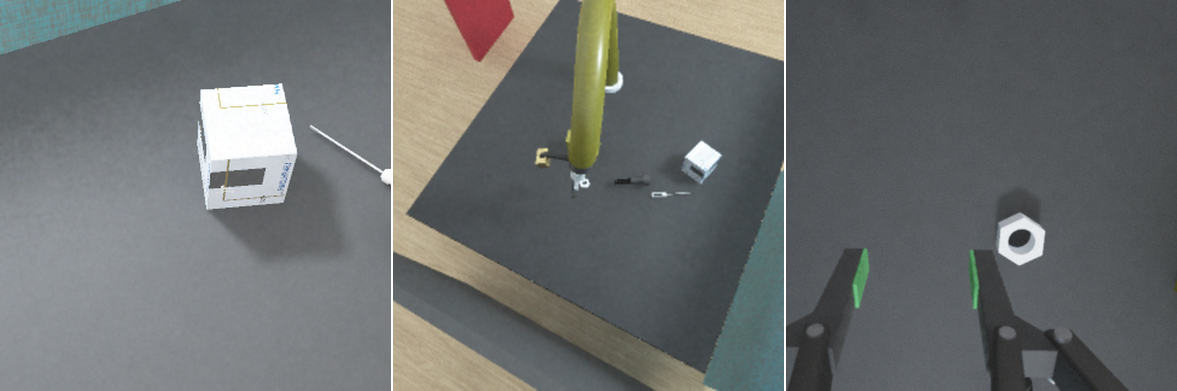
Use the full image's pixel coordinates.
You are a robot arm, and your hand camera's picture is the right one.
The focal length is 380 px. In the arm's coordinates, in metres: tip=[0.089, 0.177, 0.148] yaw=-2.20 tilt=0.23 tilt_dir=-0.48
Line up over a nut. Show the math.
Nut: at (1025, 250)
Where the gripper would land: (929, 207)
Error right in the picture ~ 0.058 m
Error up in the picture ~ -0.024 m
Picture right, in the arm's axes = (cos(yaw), sin(yaw)) = (cos(-2.20), sin(-2.20)) = (-0.589, -0.808)
Picture up, in the arm's axes = (-sin(yaw), cos(yaw)) = (0.808, -0.589)
Move = error right * picture right + error up * picture up = 0.058 * (-0.589, -0.808) + (-0.024) * (0.808, -0.589) = (-0.054, -0.033) m
New position = tip + move = (0.089, 0.177) + (-0.054, -0.033) = (0.035, 0.144) m
Distance to move = sqrt((-0.054)**2 + (-0.033)**2) = 0.063 m
Lined up before moving (within 0.02 m)? 0.063 >= 0.02, so no
